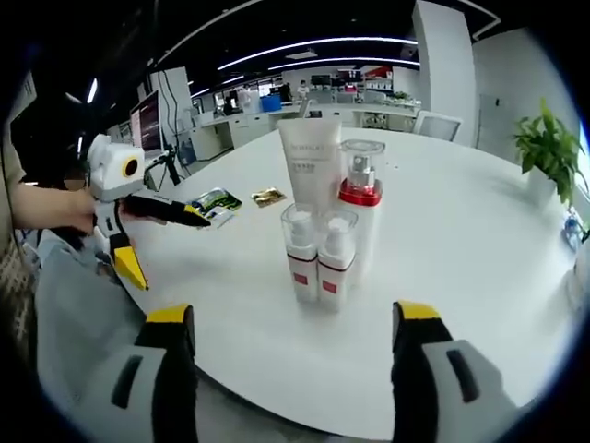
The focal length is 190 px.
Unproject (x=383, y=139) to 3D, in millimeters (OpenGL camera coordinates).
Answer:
(403, 363, -755)

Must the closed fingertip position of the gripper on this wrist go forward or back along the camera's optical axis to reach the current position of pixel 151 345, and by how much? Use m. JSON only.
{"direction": "back", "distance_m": 0.074}

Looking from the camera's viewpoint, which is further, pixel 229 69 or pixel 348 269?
pixel 229 69

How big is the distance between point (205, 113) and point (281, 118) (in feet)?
5.581

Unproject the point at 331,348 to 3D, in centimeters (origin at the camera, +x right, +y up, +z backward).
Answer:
(3.9, -13.4, -16.7)

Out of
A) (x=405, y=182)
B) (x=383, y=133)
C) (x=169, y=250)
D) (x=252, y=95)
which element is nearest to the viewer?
(x=169, y=250)

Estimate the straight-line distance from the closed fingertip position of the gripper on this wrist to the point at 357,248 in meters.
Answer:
0.081

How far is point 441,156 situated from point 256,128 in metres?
2.550

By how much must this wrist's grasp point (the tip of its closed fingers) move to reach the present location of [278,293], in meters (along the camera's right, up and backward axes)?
(-0.030, -0.038, -0.106)

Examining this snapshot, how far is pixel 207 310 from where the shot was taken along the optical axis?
0.718 ft

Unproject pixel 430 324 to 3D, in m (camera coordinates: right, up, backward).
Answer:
(0.065, -0.050, -0.066)

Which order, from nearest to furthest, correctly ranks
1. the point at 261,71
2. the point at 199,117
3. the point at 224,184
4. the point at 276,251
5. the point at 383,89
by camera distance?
the point at 276,251 < the point at 224,184 < the point at 199,117 < the point at 383,89 < the point at 261,71

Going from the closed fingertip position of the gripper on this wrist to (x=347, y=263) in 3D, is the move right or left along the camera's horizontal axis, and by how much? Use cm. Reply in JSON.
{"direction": "right", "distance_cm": 3.2}

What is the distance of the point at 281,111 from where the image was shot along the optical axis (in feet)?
7.960

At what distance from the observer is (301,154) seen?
0.174 metres

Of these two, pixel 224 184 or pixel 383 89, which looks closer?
pixel 224 184

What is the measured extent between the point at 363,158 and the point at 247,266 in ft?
0.715

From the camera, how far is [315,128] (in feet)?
0.516

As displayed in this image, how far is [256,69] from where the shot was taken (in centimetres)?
430.6

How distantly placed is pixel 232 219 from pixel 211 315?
8.44 inches

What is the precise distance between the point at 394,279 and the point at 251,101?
310.8 centimetres

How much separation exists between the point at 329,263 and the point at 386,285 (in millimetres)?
119

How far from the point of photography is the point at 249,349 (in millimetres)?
175

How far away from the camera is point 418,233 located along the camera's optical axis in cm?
27.9

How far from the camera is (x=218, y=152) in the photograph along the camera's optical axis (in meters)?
3.575

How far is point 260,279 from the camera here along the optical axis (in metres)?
0.256

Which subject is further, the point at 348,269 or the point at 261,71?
the point at 261,71
